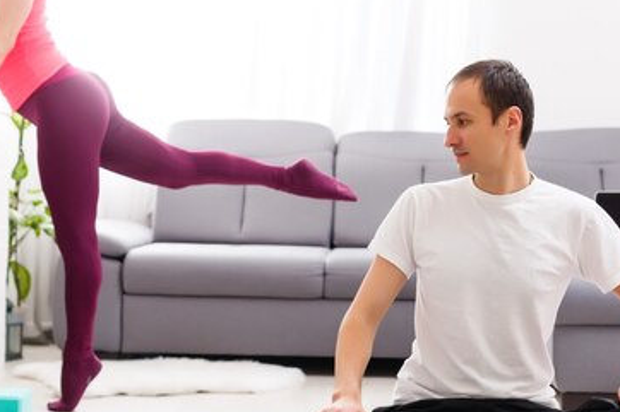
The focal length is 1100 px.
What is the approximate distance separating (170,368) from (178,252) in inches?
17.6

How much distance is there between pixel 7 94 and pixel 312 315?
1376 mm

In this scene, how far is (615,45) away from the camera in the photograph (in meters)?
5.03

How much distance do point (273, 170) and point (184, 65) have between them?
171 cm

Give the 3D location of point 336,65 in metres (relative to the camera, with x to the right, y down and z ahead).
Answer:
(0.12, -0.65, 5.05)

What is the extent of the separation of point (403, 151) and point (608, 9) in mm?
1210

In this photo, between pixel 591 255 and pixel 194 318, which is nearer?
pixel 591 255

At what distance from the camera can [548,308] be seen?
2227 millimetres

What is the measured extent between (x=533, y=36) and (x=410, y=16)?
1.89 ft

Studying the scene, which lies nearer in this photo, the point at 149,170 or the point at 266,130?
the point at 149,170

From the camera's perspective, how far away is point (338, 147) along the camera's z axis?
4.83 m

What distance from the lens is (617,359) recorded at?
3.46m

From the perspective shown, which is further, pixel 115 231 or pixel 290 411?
pixel 115 231

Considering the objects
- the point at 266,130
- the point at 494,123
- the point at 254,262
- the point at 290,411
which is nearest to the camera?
the point at 494,123

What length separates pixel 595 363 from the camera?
11.4ft

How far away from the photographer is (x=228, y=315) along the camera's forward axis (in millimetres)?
4038

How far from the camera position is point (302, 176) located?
3448mm

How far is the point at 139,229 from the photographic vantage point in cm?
452

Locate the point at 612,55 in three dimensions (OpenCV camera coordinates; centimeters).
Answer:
(138, -69, 503)

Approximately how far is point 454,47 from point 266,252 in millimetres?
1506

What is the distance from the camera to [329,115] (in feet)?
16.6

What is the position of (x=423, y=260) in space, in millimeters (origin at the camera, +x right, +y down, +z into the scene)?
(230, 110, 2238)

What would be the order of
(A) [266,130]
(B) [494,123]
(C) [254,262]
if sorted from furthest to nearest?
(A) [266,130]
(C) [254,262]
(B) [494,123]
